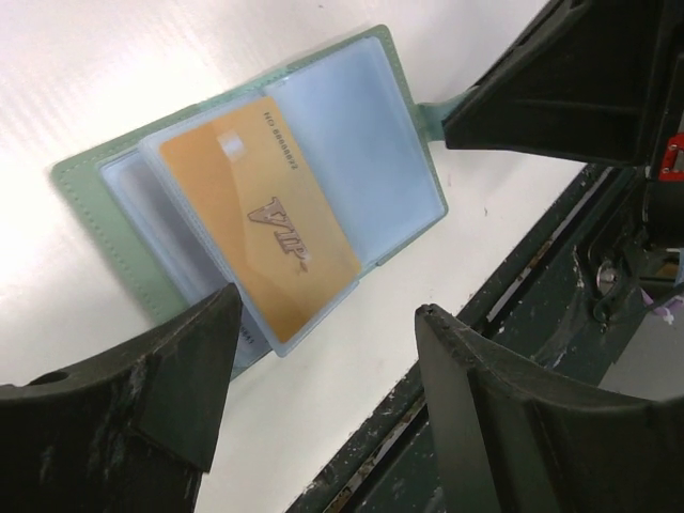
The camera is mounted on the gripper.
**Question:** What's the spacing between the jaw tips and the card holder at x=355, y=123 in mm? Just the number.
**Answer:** 97

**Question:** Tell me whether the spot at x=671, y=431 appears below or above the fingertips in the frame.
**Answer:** below

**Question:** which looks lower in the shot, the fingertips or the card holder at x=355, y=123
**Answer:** the fingertips

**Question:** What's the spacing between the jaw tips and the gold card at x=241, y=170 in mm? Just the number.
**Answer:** 63

